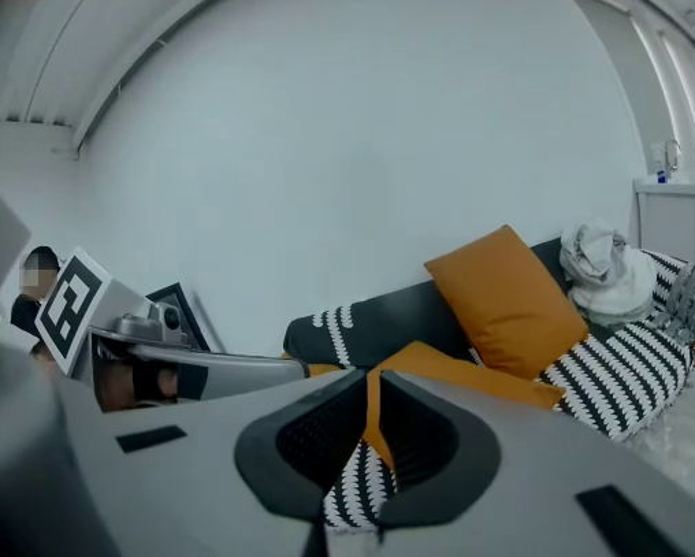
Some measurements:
Query: Tell me the distance from the viewpoint to the spot at pixel column 401, row 122. Give it in metres. Round it.
Result: The range from the camera to the spot at pixel column 401, row 122 is 0.65 metres.
Query: distance the spot at pixel column 401, row 122 and the spot at pixel column 190, row 297
Give it in metres. Round it.
Result: The 3D distance between the spot at pixel column 401, row 122 and the spot at pixel column 190, row 297 comes to 1.37 metres.
Query: Estimate depth: the spot at pixel column 238, row 214. Give it in metres. Round it.
Result: The spot at pixel column 238, row 214 lies at roughly 0.87 metres from the camera.
Query: the spot at pixel column 190, row 297 further than 2 metres from cam
True or false?
Result: false
Query: Please tell me the depth of the spot at pixel column 272, row 423 as seen from the camera. Give it in metres. Round it.
Result: The distance between the lens and the spot at pixel column 272, row 423 is 0.06 metres.
